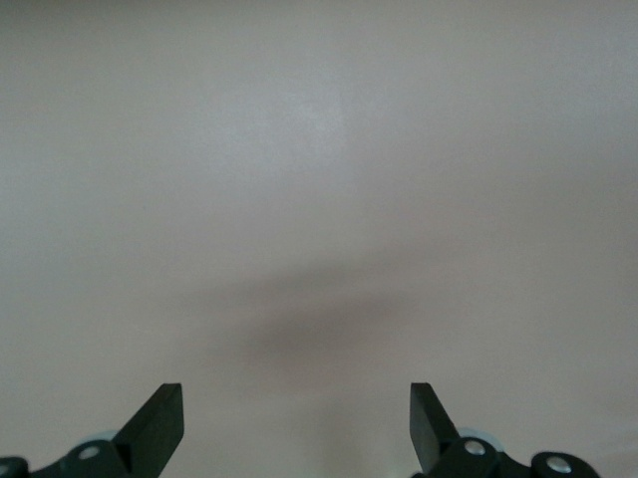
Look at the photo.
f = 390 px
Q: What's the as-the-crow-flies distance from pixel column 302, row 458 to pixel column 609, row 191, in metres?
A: 0.659 metres.
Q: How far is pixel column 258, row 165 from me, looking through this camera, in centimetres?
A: 57.0 centimetres.
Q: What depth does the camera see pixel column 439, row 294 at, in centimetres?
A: 61.4 centimetres.
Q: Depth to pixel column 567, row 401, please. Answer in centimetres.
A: 65.5 centimetres.
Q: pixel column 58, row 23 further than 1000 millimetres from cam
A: No.
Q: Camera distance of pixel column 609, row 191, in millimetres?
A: 602 millimetres.
